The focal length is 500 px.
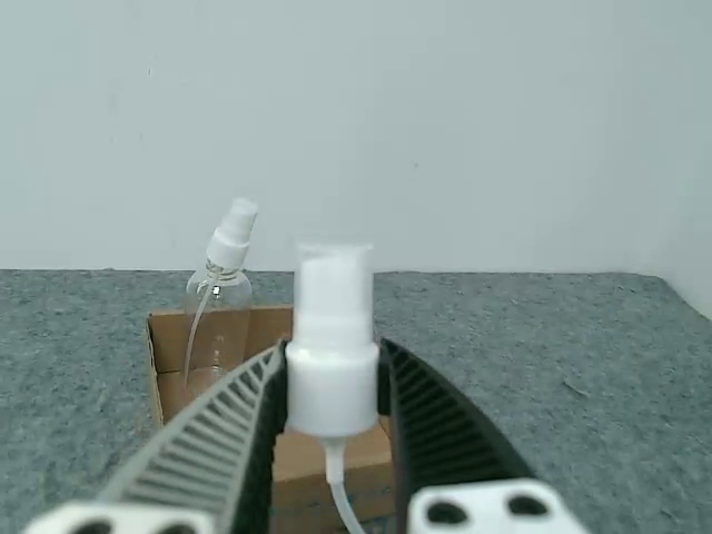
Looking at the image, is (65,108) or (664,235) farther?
(664,235)

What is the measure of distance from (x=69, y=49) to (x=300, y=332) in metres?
0.402

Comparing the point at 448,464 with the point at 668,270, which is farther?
the point at 668,270

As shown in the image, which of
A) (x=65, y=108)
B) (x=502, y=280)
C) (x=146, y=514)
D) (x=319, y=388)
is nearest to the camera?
(x=146, y=514)

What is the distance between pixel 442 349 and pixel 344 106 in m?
0.261

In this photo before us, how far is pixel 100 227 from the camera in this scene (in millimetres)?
484

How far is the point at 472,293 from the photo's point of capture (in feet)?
1.948

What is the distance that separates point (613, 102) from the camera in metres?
0.598

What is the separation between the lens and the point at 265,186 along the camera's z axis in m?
0.515

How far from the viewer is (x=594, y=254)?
72.7 cm

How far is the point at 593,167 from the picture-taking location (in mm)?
643

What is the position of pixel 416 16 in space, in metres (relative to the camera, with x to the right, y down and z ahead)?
(0.060, -0.243, 0.481)

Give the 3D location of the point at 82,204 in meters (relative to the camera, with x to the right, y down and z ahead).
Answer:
(-0.252, -0.062, 0.468)

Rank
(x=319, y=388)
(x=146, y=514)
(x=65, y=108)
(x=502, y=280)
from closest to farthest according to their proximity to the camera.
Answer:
(x=146, y=514) → (x=319, y=388) → (x=65, y=108) → (x=502, y=280)

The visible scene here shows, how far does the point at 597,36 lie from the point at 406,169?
0.815 feet

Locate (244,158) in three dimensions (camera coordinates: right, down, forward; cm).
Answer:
(-10.8, -11.1, 49.5)

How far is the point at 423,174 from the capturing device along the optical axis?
574 millimetres

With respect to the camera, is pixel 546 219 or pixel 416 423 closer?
pixel 416 423

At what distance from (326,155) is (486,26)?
0.205 metres

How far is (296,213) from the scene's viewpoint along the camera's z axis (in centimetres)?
54.6

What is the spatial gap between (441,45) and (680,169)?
0.409 m

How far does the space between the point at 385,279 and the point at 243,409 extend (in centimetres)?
48.8

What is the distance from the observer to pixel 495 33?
1.679 ft
